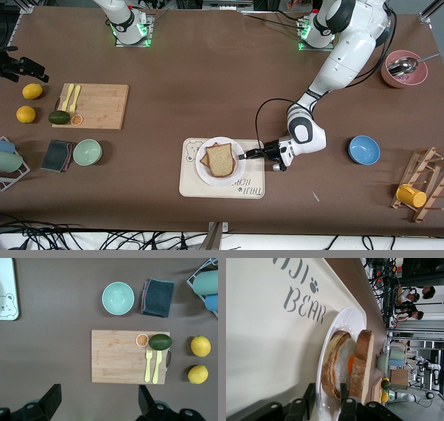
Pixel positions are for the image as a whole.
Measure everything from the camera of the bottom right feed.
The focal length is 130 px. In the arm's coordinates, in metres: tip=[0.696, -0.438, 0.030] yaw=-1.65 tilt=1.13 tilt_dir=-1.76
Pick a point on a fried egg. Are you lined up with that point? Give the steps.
Fried egg: pixel (343, 363)
Going straight down, the gripper lands at: (327, 390)
Offset right in the picture ≈ 0.048 m
Offset up in the picture ≈ 0.021 m
Picture right, in the arm's axes = (cos(yaw), sin(yaw)) = (cos(-1.65), sin(-1.65)) = (-0.079, -0.997)
Picture up, in the arm's axes = (-sin(yaw), cos(yaw)) = (0.997, -0.079)
Move = offset right × picture right + offset up × picture up = 0.048 × (-0.079, -0.997) + 0.021 × (0.997, -0.079) = (0.017, -0.050) m
Target = tip + move = (0.696, -0.438) + (0.017, -0.050) = (0.713, -0.488) m
Length of the move = √(0.017² + (-0.050)²) = 0.053 m
Lined up (within 0.02 m)? 0.053 ≥ 0.02, so no
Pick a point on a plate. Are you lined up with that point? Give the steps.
Plate: pixel (344, 319)
Going straight down, the gripper lands at: (327, 390)
Offset right in the picture ≈ 0.079 m
Offset up in the picture ≈ 0.086 m
Picture right, in the arm's axes = (cos(yaw), sin(yaw)) = (cos(-1.65), sin(-1.65)) = (-0.079, -0.997)
Picture up, in the arm's axes = (-sin(yaw), cos(yaw)) = (0.997, -0.079)
Move = offset right × picture right + offset up × picture up = 0.079 × (-0.079, -0.997) + 0.086 × (0.997, -0.079) = (0.080, -0.086) m
Target = tip + move = (0.696, -0.438) + (0.080, -0.086) = (0.776, -0.524) m
Length of the move = √(0.080² + (-0.086)²) = 0.117 m
Lined up (within 0.02 m)? 0.117 ≥ 0.02, so no
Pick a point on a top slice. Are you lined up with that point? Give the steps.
Top slice: pixel (363, 360)
Going straight down, the gripper lands at: (327, 390)
Offset right in the picture ≈ 0.038 m
Offset up in the picture ≈ 0.032 m
Picture right, in the arm's axes = (cos(yaw), sin(yaw)) = (cos(-1.65), sin(-1.65)) = (-0.079, -0.997)
Picture up, in the arm's axes = (-sin(yaw), cos(yaw)) = (0.997, -0.079)
Move = offset right × picture right + offset up × picture up = 0.038 × (-0.079, -0.997) + 0.032 × (0.997, -0.079) = (0.029, -0.040) m
Target = tip + move = (0.696, -0.438) + (0.029, -0.040) = (0.725, -0.478) m
Length of the move = √(0.029² + (-0.040)²) = 0.049 m
Lined up (within 0.02 m)? 0.049 ≥ 0.02, so no
